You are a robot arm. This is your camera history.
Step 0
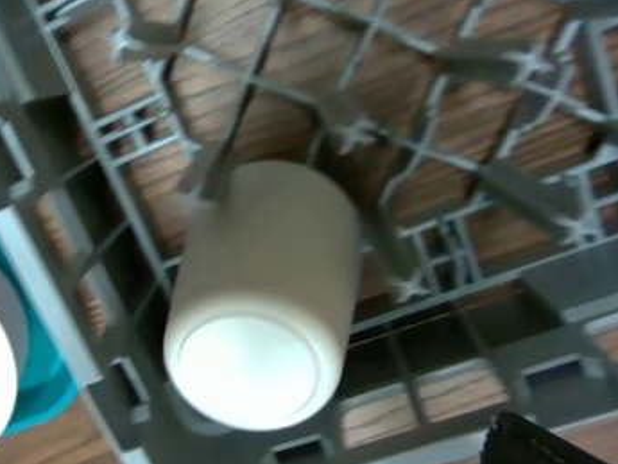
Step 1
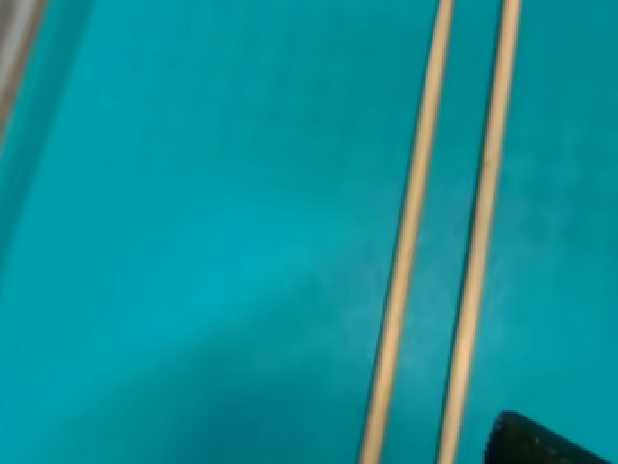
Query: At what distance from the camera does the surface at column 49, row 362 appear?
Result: 9.5 inches
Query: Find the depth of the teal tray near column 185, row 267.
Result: 9.8 inches
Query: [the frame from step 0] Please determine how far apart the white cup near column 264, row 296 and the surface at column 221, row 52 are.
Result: 5.2 inches
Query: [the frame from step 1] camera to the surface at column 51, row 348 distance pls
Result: 9.6 inches
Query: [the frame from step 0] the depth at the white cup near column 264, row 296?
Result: 6.9 inches
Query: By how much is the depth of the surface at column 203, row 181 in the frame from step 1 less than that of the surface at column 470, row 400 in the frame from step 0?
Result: 1.8 inches
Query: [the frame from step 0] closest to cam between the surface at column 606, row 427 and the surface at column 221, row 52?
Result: the surface at column 221, row 52
